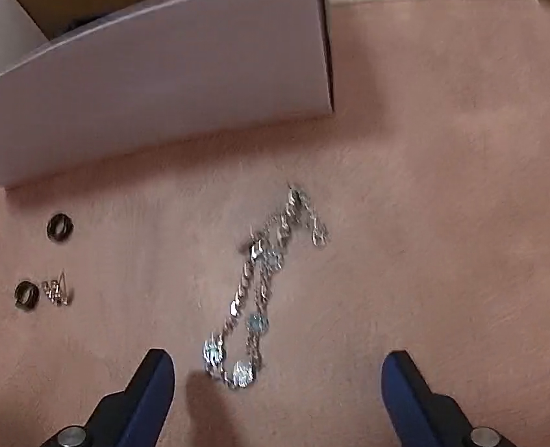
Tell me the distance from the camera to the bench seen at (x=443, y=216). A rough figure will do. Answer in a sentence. The bench seen at (x=443, y=216) sits about 14 cm away.
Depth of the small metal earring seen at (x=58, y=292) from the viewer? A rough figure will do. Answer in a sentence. I'd estimate 15 cm.
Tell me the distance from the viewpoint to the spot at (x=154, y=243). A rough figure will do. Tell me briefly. Maybe 15 cm.
